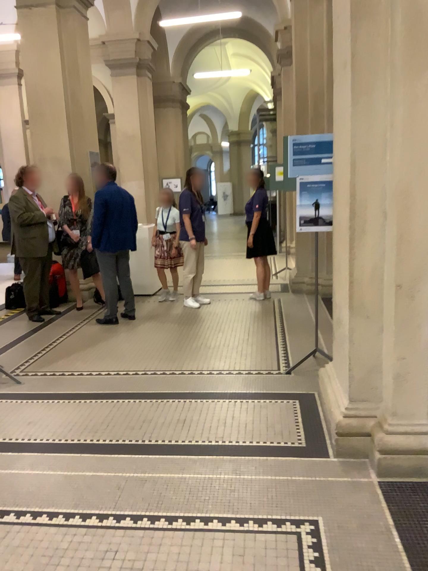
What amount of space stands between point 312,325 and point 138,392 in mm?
2092

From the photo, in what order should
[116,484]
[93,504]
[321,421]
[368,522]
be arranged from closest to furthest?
1. [368,522]
2. [93,504]
3. [116,484]
4. [321,421]

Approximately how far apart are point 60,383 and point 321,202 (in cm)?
246

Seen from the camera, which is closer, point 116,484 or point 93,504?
point 93,504

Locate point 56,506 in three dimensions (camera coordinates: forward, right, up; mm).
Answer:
(2199, -727, -1048)

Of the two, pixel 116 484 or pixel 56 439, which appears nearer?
pixel 116 484

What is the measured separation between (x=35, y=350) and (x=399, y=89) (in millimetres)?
3728

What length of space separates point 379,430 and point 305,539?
2.49 ft

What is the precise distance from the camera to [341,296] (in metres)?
2.56

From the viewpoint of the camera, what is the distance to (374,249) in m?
2.36

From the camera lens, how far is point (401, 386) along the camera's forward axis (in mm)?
2346

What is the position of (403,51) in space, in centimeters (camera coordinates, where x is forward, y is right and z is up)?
(210, 84, 100)

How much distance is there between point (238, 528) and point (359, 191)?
5.46 feet

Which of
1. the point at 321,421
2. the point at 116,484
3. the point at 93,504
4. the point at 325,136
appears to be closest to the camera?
the point at 93,504

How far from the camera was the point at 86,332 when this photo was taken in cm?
495

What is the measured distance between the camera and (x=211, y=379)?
3670mm

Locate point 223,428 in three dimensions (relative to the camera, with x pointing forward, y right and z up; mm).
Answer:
(2922, 60, -914)

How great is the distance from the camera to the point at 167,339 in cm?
466

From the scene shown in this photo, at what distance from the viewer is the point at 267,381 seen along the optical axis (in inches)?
141

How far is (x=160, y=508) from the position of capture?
85.8 inches

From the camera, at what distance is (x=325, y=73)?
3002mm

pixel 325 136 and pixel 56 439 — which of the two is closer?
pixel 56 439

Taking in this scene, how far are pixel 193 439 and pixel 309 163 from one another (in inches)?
83.9
